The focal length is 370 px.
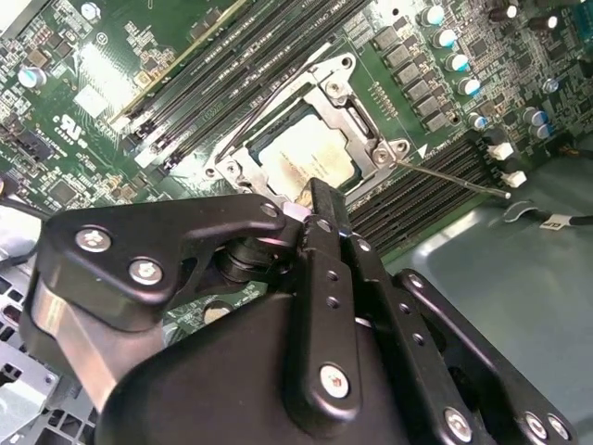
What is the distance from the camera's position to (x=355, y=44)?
0.185m

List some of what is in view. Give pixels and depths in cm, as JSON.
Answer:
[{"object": "thin lever rod", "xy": [482, 188], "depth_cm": 22.3}]

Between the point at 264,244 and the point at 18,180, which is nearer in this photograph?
the point at 264,244

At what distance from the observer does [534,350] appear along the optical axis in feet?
0.502

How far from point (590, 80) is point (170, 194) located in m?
0.245

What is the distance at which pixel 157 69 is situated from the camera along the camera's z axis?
0.185 metres

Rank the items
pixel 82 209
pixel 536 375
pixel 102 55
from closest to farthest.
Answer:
1. pixel 82 209
2. pixel 536 375
3. pixel 102 55

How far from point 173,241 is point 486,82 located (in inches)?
7.58

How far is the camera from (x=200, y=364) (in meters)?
0.061

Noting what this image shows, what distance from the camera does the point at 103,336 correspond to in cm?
6.5

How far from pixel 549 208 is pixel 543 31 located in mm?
92

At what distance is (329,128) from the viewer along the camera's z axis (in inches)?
7.75

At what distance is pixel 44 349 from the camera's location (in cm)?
7.6

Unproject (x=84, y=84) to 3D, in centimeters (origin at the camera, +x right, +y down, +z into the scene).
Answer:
(-10.8, -7.0, 18.7)

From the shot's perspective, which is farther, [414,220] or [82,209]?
[414,220]

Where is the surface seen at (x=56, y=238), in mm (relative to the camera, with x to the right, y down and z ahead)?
(-42, 3, 65)

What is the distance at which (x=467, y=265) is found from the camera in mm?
209

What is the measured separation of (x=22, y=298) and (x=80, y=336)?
0.776 ft
